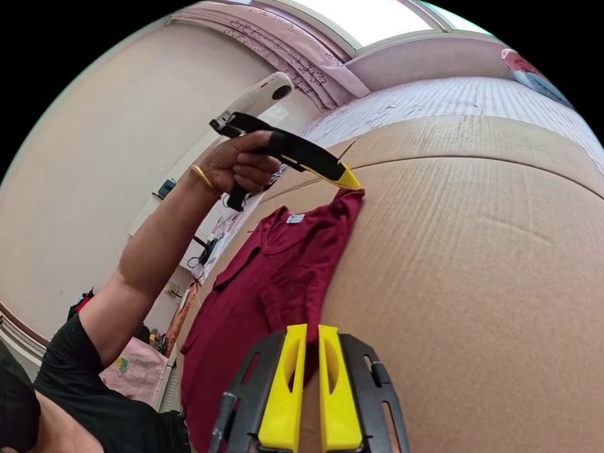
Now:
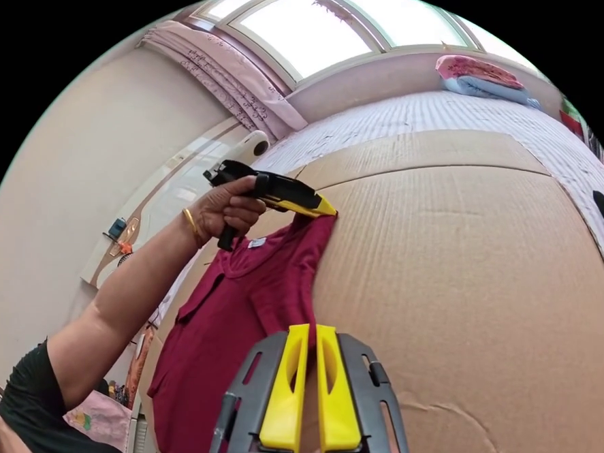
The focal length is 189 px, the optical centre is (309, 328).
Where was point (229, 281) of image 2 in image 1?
[263, 257]
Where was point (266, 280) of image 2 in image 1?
[295, 265]
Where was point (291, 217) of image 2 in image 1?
[332, 196]
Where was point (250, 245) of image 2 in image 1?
[289, 220]
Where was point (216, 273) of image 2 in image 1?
[254, 245]
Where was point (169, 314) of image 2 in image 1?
[211, 276]
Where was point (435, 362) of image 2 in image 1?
[436, 417]
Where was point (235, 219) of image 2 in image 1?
moved
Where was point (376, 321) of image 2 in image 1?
[391, 346]
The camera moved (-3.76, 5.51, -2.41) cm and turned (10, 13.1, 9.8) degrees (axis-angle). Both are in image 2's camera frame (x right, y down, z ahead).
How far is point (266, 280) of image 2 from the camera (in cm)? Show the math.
Same point in image 1: (295, 265)
Lens distortion: small
Without the rotation = (295, 265) rotated by (-10, -13.1, -9.8) degrees = (244, 305)
Parallax in y = 305 - 280 = 25 px
Pixels from centre = 305 - 328 = -23 px
Depth = (focal length * move down - pixels from centre * move ahead) / parallax = (189 * 5.51 - (-23) * (-2.41)) / 25 = (1041.39 - 55.43) / 25 = 985.96 / 25 = 39.4 cm
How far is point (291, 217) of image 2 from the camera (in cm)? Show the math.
Same point in image 1: (332, 196)
Lens distortion: too large to triangulate
Estimated depth ≈ 50.0 cm
